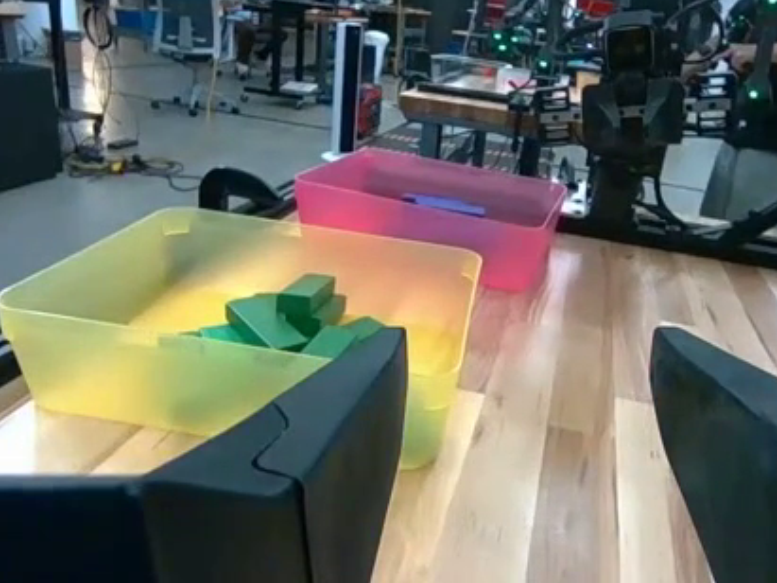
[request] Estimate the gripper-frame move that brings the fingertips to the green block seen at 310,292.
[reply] Left by 130 millimetres / down by 117 millimetres / forward by 296 millimetres.
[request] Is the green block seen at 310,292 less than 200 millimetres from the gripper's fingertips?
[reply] No.
